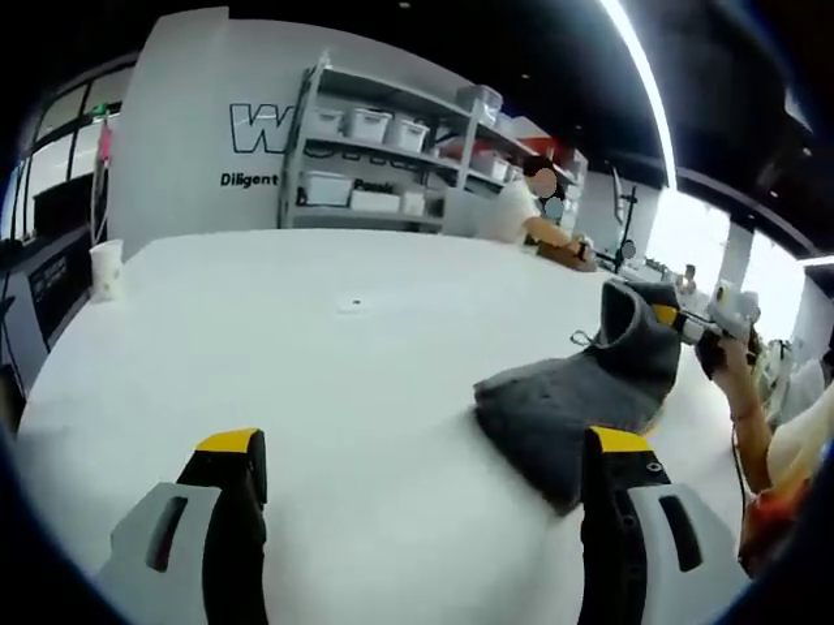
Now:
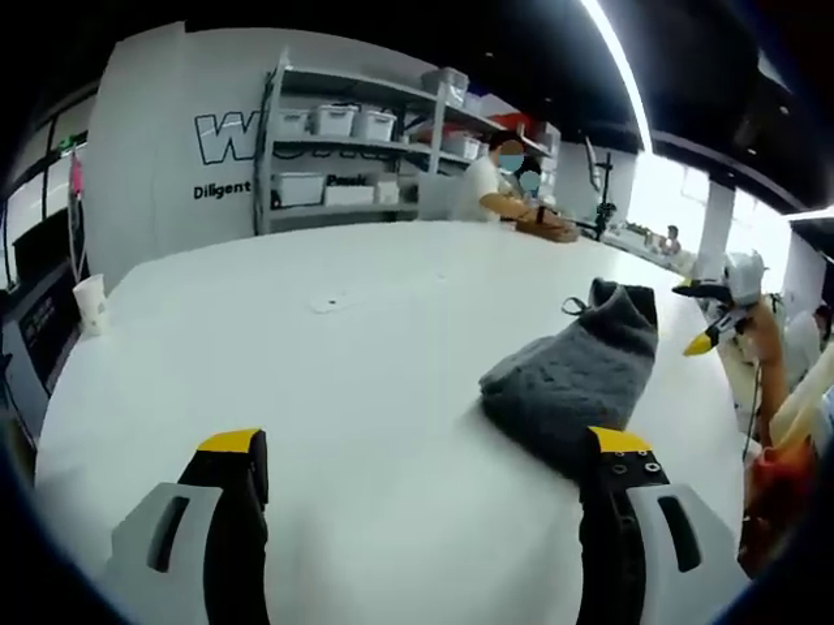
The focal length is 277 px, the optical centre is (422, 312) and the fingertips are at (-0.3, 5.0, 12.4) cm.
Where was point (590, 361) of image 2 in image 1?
[593, 386]
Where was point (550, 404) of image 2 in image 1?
[542, 420]
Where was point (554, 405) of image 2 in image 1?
[545, 422]
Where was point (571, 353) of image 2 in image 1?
[574, 375]
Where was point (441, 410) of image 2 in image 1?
[436, 420]
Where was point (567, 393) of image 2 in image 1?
[562, 413]
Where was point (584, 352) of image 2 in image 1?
[588, 376]
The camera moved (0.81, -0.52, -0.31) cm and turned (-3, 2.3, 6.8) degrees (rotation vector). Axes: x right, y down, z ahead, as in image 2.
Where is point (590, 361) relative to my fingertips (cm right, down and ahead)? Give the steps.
Same point in image 1: (593, 386)
Lens distortion: too large to triangulate
Depth by eye: about 23.8 cm
Right of the camera: about 16.9 cm
Down from the camera: about 4.9 cm
From the fingertips = (right, down, depth) - fingertips = (16.9, 4.9, 23.8) - (-0.3, 5.0, 12.4) = (17.2, -0.1, 11.4) cm
Between the fingers? no
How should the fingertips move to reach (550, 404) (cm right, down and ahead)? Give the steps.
Same point in image 1: (542, 420)
Lens distortion: too large to triangulate
Depth by eye: about 18.8 cm
Right of the camera: about 9.8 cm
Down from the camera: about 7.0 cm
From the fingertips = (right, down, depth) - fingertips = (9.8, 7.0, 18.8) - (-0.3, 5.0, 12.4) = (10.1, 2.0, 6.4) cm
Between the fingers? no
